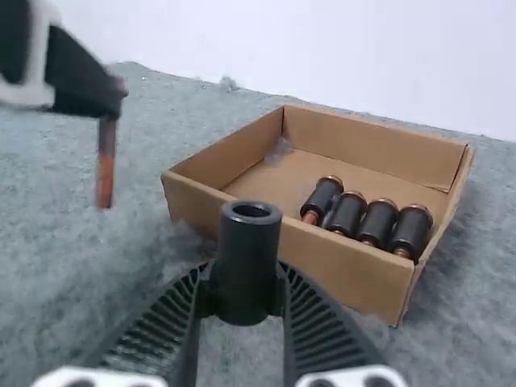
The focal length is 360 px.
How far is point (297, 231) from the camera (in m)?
0.18
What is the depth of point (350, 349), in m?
0.08
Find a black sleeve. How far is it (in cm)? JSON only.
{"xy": [246, 255], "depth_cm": 9.9}
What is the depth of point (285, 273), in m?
0.11
